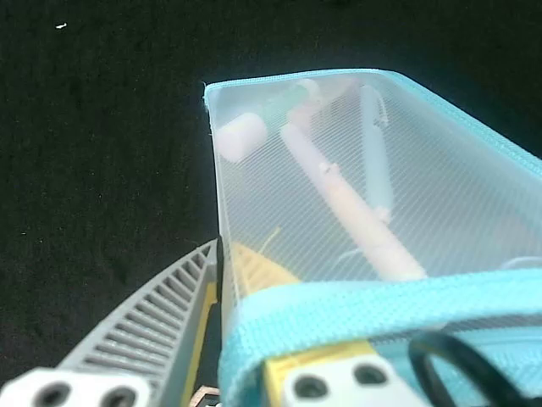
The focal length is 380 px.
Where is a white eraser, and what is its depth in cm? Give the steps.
Location: (240, 136)
Edges: (218, 152), (263, 122)
Apparent size = sqrt((263 - 218)**2 + (152 - 122)**2) = 54 px
Physical size ~ 3.7 cm
Distance from the camera = focal length * physical size / apparent size = 380 * 3.7 / 54 = 26.0 cm
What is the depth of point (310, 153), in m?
0.26
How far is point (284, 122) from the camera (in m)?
0.26
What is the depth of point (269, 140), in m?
0.26
